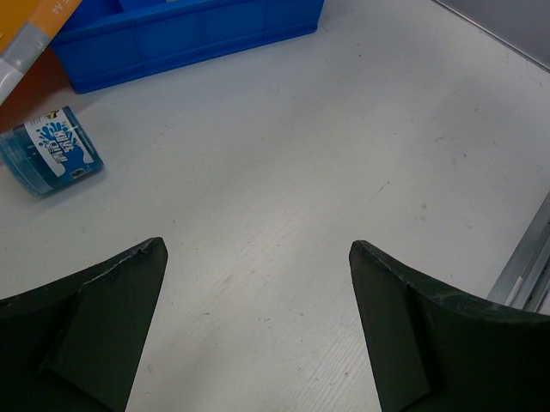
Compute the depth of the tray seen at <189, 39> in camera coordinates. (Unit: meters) 0.398 meters
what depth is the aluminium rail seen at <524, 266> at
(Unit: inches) 14.5 inches
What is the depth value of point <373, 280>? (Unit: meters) 0.116 meters
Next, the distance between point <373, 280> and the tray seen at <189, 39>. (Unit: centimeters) 38.4 centimeters
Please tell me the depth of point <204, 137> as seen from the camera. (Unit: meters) 0.392 meters
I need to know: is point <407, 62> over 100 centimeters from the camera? No
